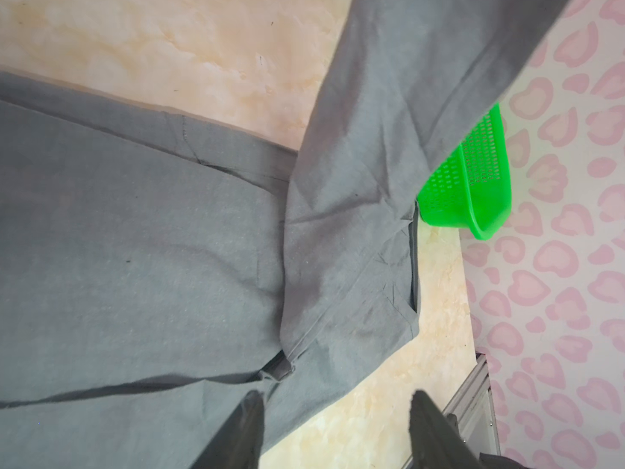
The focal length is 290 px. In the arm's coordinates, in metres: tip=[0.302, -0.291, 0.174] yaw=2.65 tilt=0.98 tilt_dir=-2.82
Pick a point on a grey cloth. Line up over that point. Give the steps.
Grey cloth: at (119, 305)
Spot straight below the gripper: (169, 352)
Gap right in the image ≈ -0.031 m
Gap up in the image ≈ 0.031 m
Image right, in the arm's axes = (cos(yaw), sin(yaw)) = (cos(2.65), sin(2.65)) = (-0.882, 0.472)
Image up, in the arm's axes = (-sin(yaw), cos(yaw)) = (-0.472, -0.882)
Move = gap right × image right + gap up × image up = -0.031 × (-0.882, 0.472) + 0.031 × (-0.472, -0.882) = (0.013, -0.042) m
New position = tip + move = (0.302, -0.291) + (0.013, -0.042) = (0.315, -0.333) m
Distance to move = √(0.013² + (-0.042)²) = 0.044 m
Lined up before the move (within 0.02 m)? 0.044 ≥ 0.02, so no
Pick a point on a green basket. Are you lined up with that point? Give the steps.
Green basket: at (463, 198)
Spot straight below the gripper: (169, 352)
Gap right in the image ≈ 0.338 m
Gap up in the image ≈ 0.166 m
Image right, in the arm's axes = (cos(yaw), sin(yaw)) = (cos(2.65), sin(2.65)) = (-0.882, 0.472)
Image up, in the arm's axes = (-sin(yaw), cos(yaw)) = (-0.472, -0.882)
Move = gap right × image right + gap up × image up = 0.338 × (-0.882, 0.472) + 0.166 × (-0.472, -0.882) = (-0.376, 0.013) m
New position = tip + move = (0.302, -0.291) + (-0.376, 0.013) = (-0.074, -0.278) m
Distance to move = √((-0.376)² + 0.013²) = 0.376 m
Lined up (within 0.02 m)? 0.376 ≥ 0.02, so no
